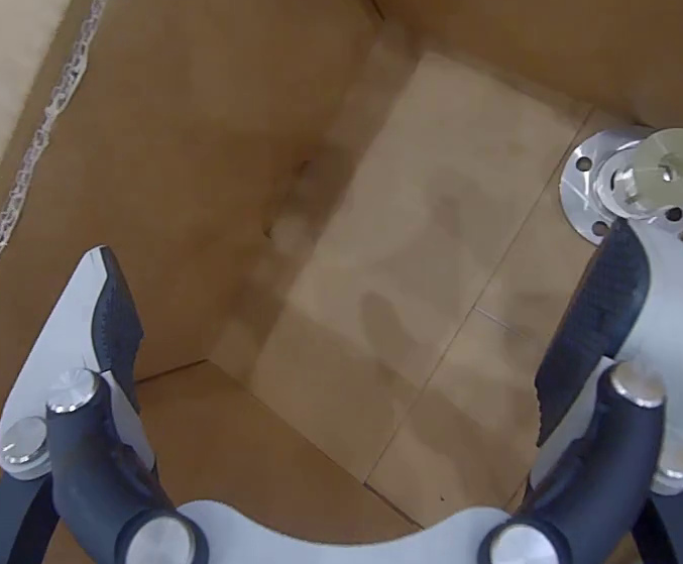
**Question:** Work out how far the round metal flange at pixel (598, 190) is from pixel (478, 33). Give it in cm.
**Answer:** About 8.9 centimetres.

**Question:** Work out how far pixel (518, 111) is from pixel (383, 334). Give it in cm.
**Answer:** About 13.1 centimetres.

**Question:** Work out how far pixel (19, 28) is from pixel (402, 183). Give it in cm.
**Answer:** About 17.7 centimetres.

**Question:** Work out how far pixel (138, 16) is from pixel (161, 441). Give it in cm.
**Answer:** About 17.5 centimetres.

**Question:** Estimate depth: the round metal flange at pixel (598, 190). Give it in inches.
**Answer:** About 8.4 inches from the camera.

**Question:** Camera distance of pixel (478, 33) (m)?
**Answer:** Close to 0.203 metres.

